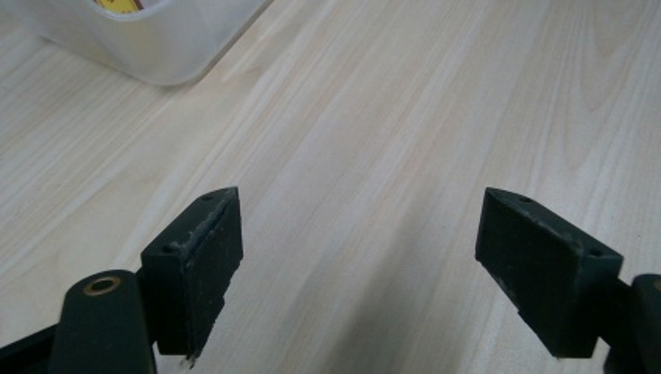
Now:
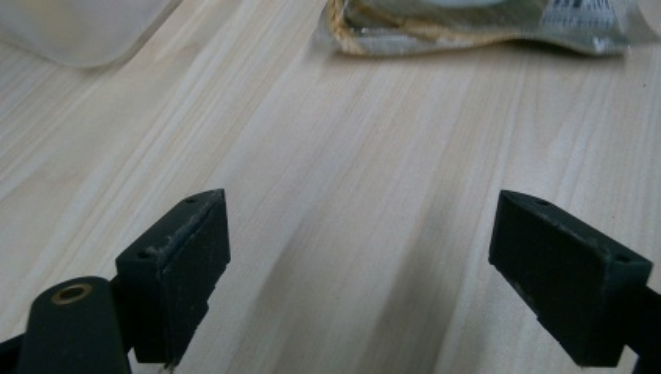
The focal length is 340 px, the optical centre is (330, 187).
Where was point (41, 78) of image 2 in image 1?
[125, 93]
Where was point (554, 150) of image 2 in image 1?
[582, 173]
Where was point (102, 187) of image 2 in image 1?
[176, 189]
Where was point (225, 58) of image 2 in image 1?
[284, 81]
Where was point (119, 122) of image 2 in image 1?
[191, 133]
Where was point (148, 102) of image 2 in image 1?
[217, 116]
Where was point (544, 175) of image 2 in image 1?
[574, 195]
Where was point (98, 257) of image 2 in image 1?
hidden
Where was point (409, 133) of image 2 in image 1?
[449, 153]
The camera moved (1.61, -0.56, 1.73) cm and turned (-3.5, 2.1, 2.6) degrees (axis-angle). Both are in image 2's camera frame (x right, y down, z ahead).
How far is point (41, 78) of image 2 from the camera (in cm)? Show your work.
In image 1: (125, 93)
Lens distortion: small
Without the rotation = (125, 93) rotated by (3.5, -2.1, -2.6) degrees = (99, 78)
Disparity in x = 99 - 41 = 58 px
Pixels from centre = 99 - 330 = -231 px
Depth = (focal length * move right - pixels from centre * move ahead) / disparity = (340 * 1.61 - (-231) * 1.73) / 58 = (547.4 - (-399.63)) / 58 = 947.03 / 58 = 16.3 cm
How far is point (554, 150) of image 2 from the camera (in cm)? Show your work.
In image 1: (582, 173)
Lens distortion: small
Without the rotation = (582, 173) rotated by (3.5, -2.1, -2.6) degrees = (563, 142)
Disparity in x = 563 - 554 = 9 px, too small to triangulate
Estimated depth ~ 14.1 cm
